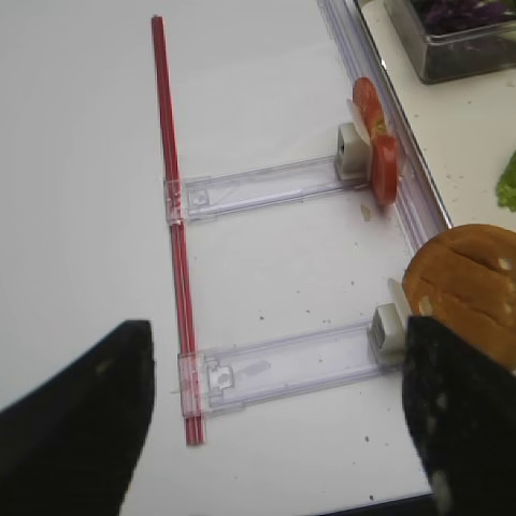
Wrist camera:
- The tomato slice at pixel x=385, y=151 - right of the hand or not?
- yes
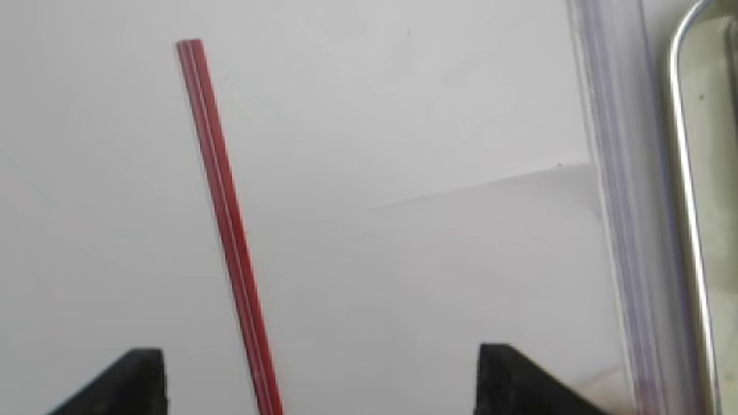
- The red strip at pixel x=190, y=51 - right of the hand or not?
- no
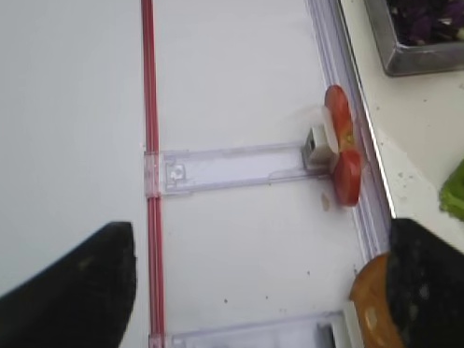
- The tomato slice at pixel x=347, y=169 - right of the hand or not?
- yes
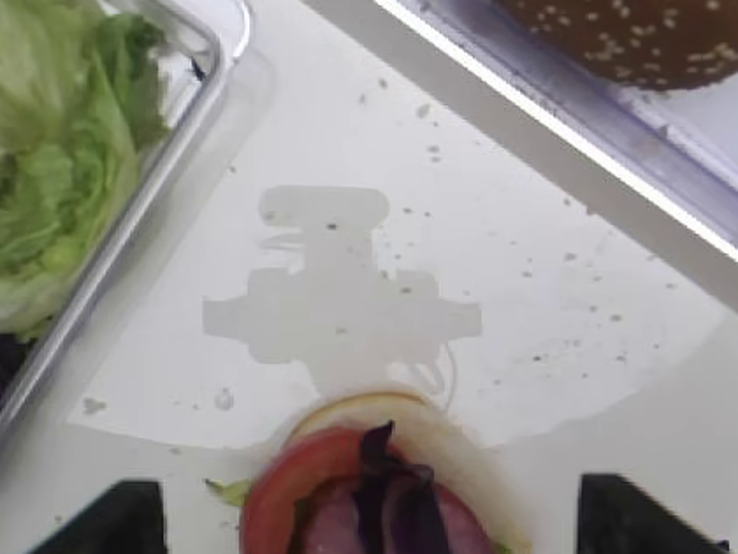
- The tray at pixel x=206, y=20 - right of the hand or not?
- no
